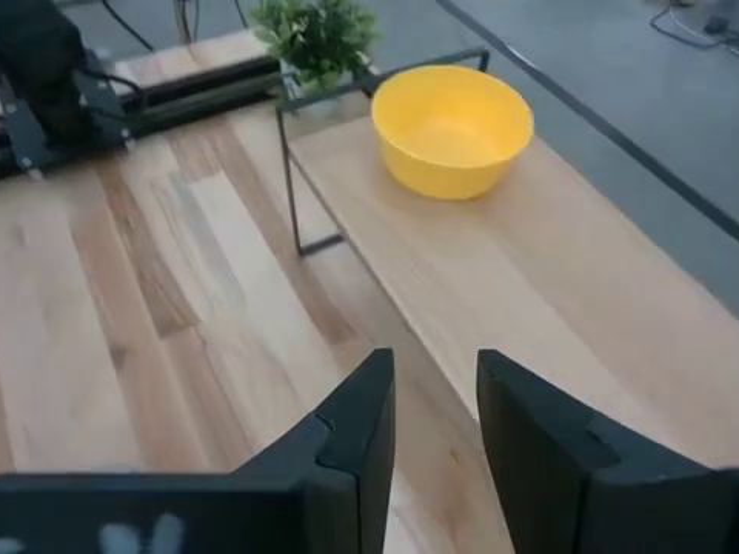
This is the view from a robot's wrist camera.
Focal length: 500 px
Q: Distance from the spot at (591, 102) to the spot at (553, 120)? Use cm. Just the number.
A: 23
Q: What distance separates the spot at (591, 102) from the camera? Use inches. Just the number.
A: 82
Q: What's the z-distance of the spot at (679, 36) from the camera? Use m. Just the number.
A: 2.41
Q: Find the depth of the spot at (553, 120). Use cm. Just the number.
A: 201
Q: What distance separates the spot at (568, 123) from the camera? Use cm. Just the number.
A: 200
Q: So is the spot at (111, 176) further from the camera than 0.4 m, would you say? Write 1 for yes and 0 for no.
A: 1
